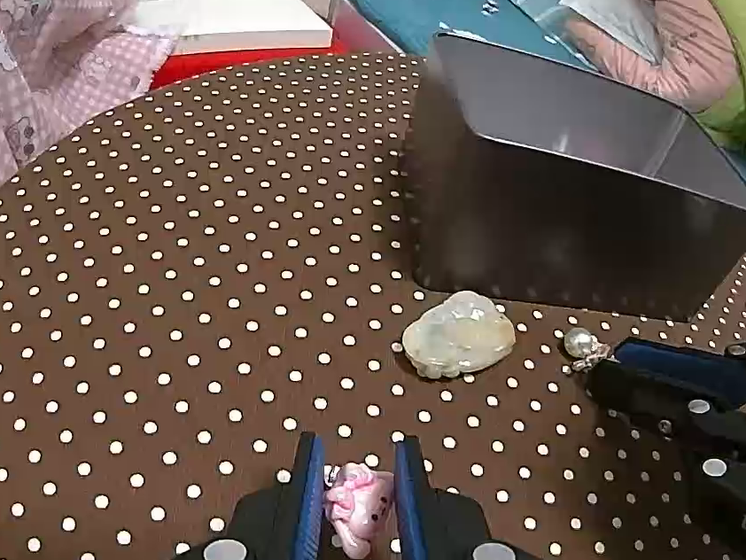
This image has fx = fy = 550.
1. I want to know how far the small pink charm at (358, 511) is from the open grey metal box at (571, 206).
approx. 0.123 m
2. width check, the pale jade-like pendant vs 0.052 m: is it wider
no
3. Judging from the image, how far is the brown polka-dot table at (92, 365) from the pale jade-like pendant at (457, 336)?
approx. 0.120 m
4. Say the depth of the brown polka-dot table.
approx. 0.157 m
